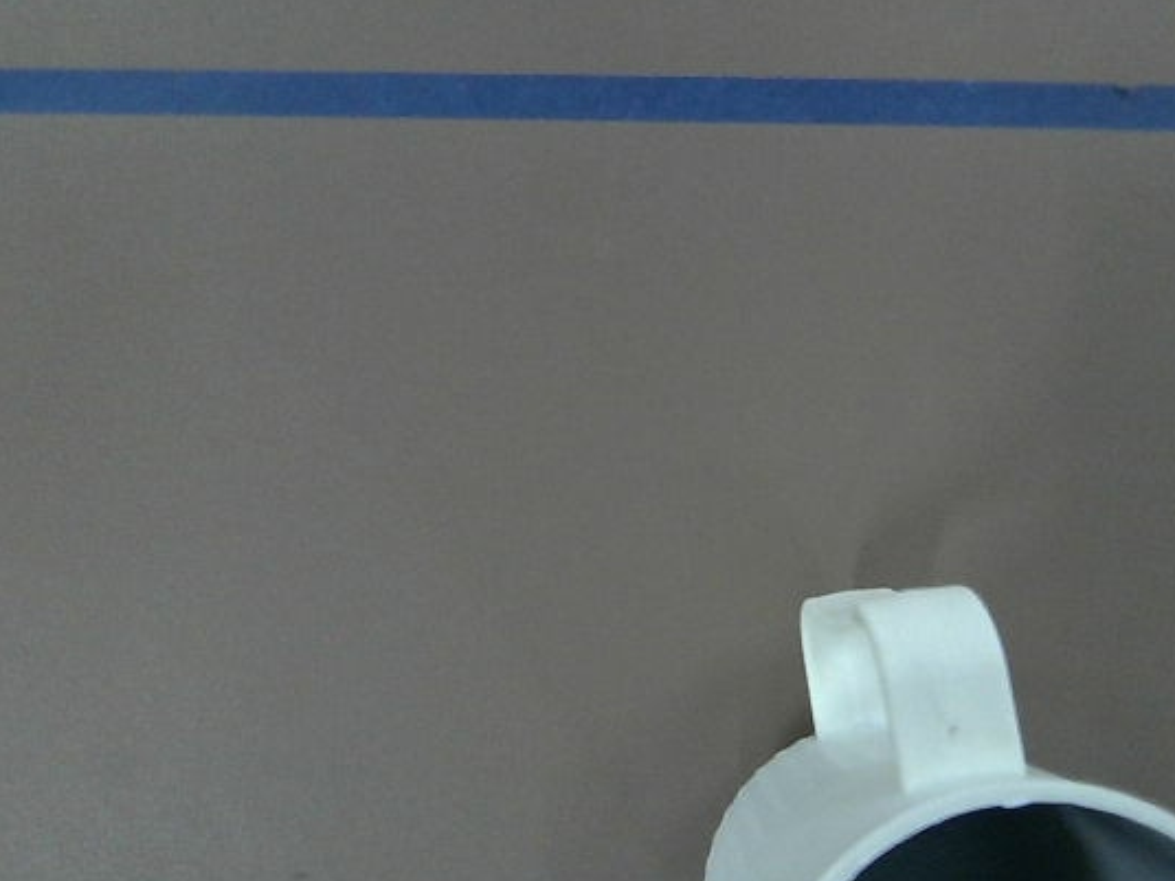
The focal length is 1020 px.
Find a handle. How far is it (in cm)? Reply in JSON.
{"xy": [905, 668], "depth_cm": 17.6}
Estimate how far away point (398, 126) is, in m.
0.228
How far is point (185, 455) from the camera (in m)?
0.236
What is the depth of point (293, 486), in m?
0.235
